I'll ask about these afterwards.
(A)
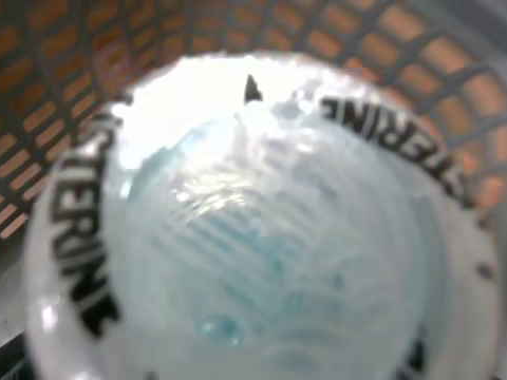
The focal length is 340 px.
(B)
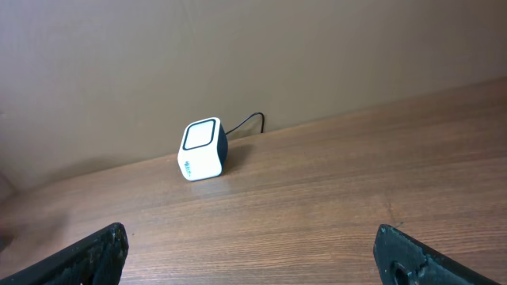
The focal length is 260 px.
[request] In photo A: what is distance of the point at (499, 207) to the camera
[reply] 18.6 cm.
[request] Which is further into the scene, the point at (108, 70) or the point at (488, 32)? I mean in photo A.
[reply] The point at (108, 70).
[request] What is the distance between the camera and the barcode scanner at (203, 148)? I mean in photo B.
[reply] 51.3 cm.
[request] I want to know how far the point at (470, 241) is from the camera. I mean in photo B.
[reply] 25.3 cm.
